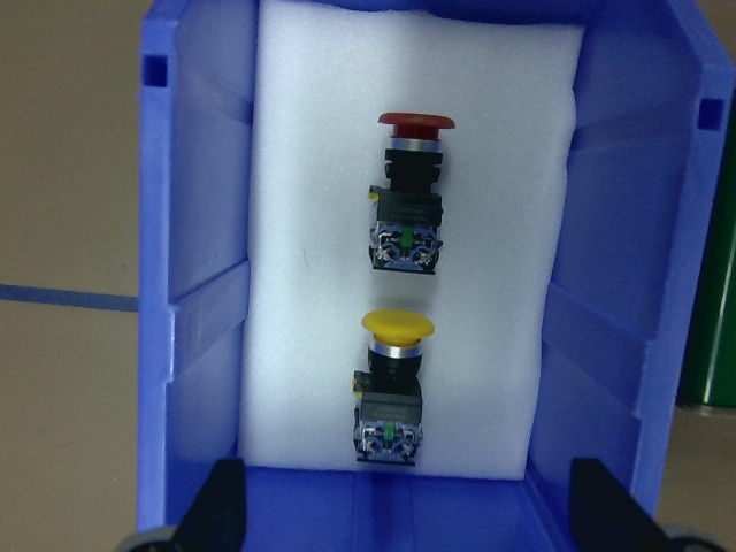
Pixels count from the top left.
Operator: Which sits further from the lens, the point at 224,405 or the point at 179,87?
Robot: point at 224,405
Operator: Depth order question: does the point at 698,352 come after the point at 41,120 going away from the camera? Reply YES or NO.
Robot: NO.
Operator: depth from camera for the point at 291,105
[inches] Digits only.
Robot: 11.4
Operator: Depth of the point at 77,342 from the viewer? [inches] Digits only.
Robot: 13.3
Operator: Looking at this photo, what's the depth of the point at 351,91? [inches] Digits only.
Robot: 11.4
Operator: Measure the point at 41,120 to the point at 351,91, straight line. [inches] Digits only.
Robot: 7.3
